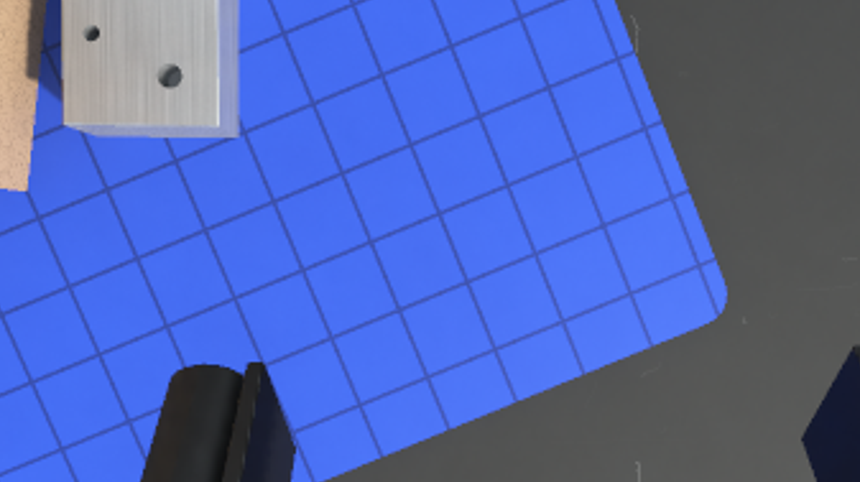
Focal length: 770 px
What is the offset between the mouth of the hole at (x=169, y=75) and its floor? Approximately 0.9 centimetres.
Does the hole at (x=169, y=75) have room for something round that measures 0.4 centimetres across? Yes.
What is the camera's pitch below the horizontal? Approximately 90°.
